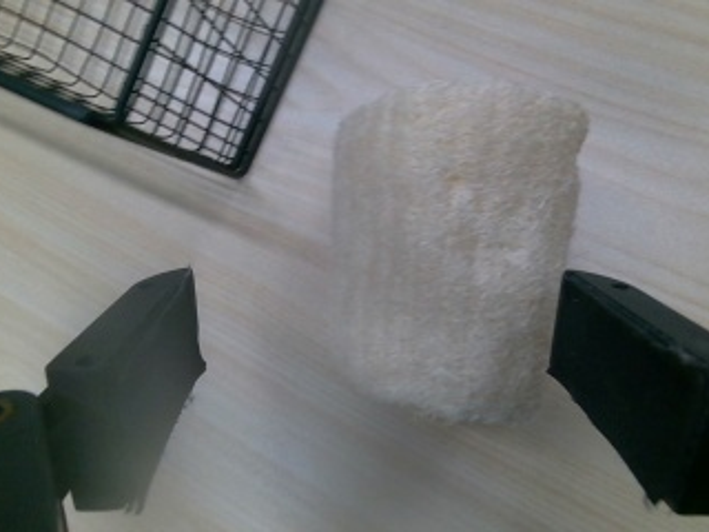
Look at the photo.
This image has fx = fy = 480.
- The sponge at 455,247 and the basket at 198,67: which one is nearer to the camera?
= sponge
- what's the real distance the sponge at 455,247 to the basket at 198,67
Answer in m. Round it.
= 0.13
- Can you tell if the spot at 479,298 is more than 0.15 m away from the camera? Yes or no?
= No
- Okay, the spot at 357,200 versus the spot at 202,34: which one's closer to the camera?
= spot at 357,200
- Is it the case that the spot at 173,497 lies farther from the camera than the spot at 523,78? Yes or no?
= Yes
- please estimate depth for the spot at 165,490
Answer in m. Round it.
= 0.19
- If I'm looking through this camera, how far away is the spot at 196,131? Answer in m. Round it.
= 0.19
